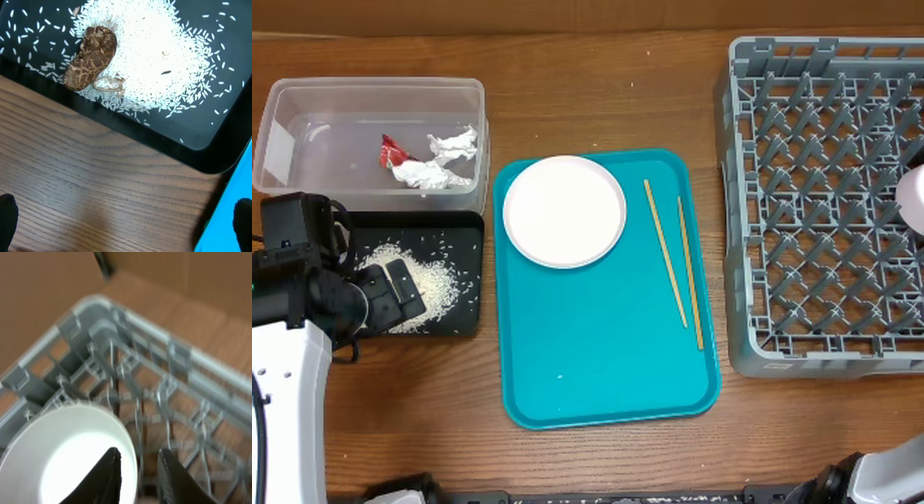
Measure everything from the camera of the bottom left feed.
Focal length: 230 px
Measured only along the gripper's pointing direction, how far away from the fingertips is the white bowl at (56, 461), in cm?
about 9.3 cm
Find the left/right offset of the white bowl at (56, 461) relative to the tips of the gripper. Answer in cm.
8.0 cm left
